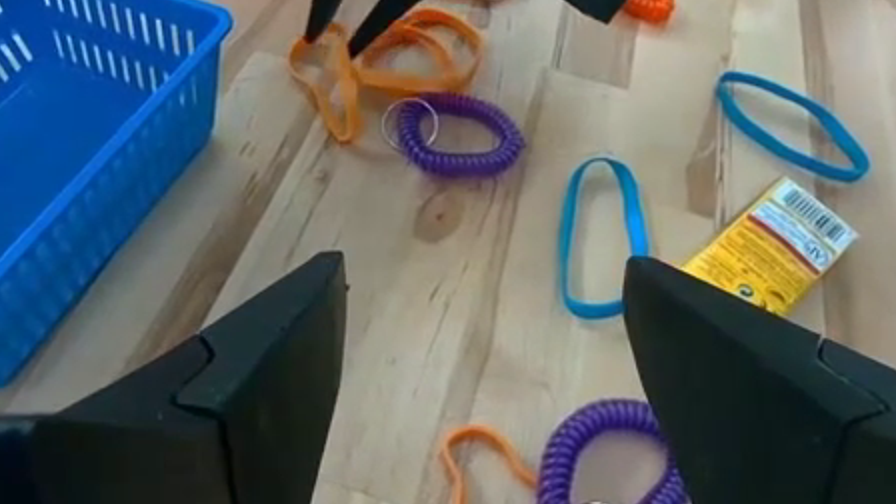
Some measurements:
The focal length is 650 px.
> does the gripper need to shift right to line up with the yellow packet at (783, 243)
a. No
b. Yes
b.
> How much does the wrist need to advance for the fingertips to be even with the yellow packet at (783, 243)?
a. 59.0 cm
b. 13.2 cm
c. 35.8 cm
d. 21.8 cm
b.
